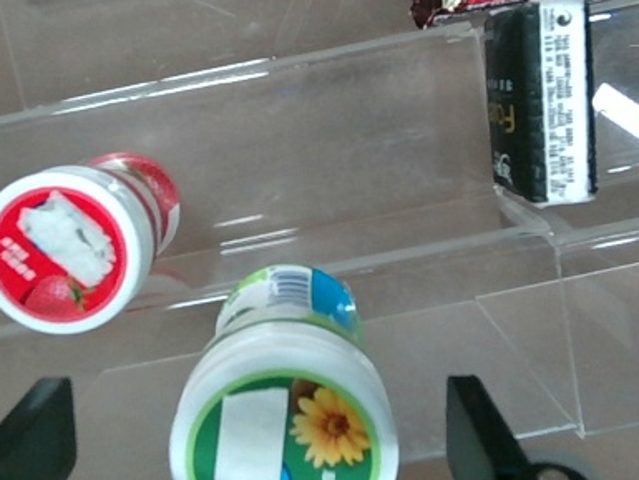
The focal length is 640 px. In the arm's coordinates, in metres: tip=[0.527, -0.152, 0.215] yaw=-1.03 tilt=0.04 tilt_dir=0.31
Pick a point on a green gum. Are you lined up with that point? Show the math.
Green gum: at (284, 442)
Going straight down, the gripper lands at: (263, 383)
Offset right in the image ≈ 0.005 m
Offset up in the image ≈ -0.010 m
Image right, in the arm's axes = (cos(yaw), sin(yaw)) = (cos(-1.03), sin(-1.03)) = (0.515, -0.857)
Image up, in the arm's axes = (-sin(yaw), cos(yaw)) = (0.857, 0.515)
Move = offset right × image right + offset up × image up = 0.005 × (0.515, -0.857) + (-0.010) × (0.857, 0.515) = (-0.006, -0.009) m
Target = tip + move = (0.527, -0.152) + (-0.006, -0.009) = (0.521, -0.161) m
Distance to move = √((-0.006)² + (-0.009)²) = 0.011 m
Lined up (within 0.02 m)? 0.011 < 0.02, so yes
